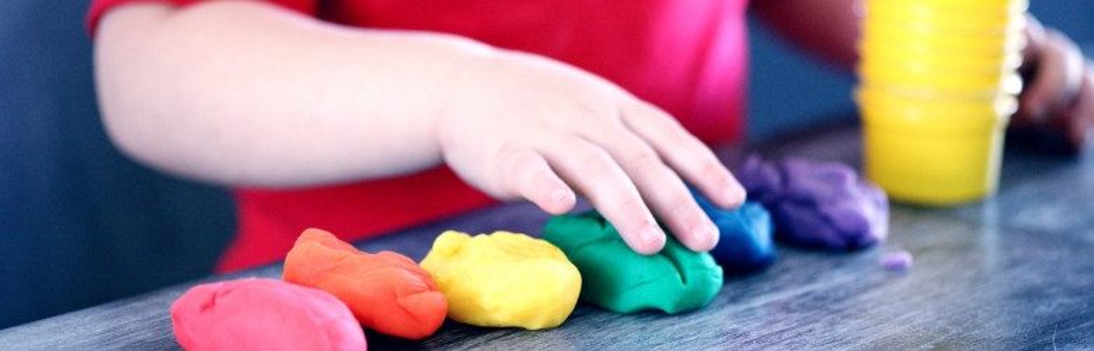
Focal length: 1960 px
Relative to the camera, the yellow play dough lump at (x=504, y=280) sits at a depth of 58 centimetres.
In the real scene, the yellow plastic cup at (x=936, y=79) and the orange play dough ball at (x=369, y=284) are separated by 25 centimetres, point to point.
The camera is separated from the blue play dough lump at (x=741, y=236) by 63 centimetres.
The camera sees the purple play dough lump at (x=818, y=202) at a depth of 67 centimetres.
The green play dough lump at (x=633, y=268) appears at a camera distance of 60 centimetres.
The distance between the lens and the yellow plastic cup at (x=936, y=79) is 72 centimetres.
